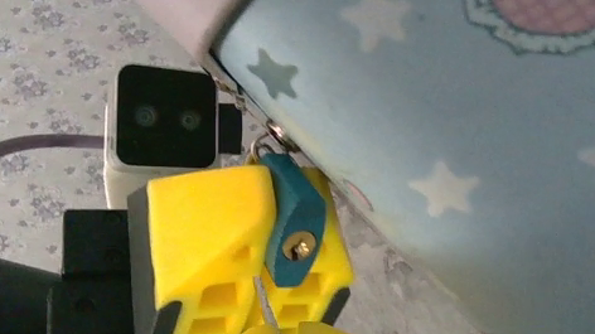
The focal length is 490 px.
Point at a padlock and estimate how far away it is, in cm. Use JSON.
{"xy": [290, 218], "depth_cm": 11.0}
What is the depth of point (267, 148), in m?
0.125
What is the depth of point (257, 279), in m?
0.123
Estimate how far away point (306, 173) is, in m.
0.119
